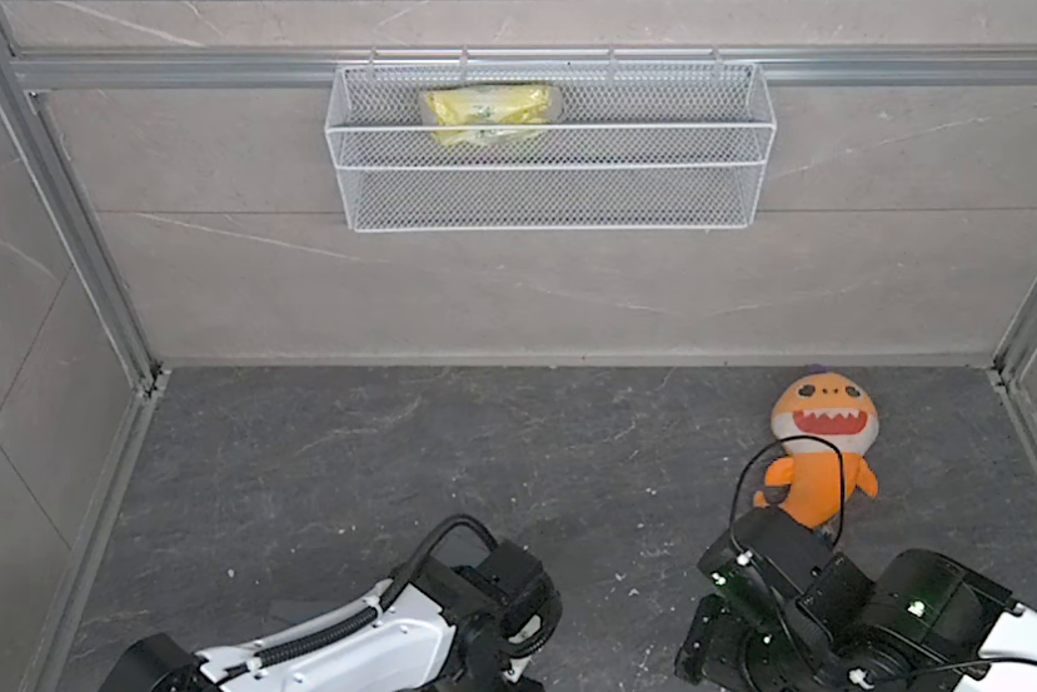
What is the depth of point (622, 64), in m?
0.910
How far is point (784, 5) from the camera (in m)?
0.904
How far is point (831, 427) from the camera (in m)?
1.066
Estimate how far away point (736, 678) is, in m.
0.650
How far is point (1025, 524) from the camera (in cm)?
107.3
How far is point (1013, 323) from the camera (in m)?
1.219
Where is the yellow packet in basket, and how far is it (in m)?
(493, 118), 0.853 m
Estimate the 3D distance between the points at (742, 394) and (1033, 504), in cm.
37.0
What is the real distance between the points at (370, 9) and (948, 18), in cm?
57.9
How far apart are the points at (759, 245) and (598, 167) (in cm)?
27.8
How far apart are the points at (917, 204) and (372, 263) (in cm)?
66.4
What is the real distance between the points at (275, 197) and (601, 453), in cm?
49.6
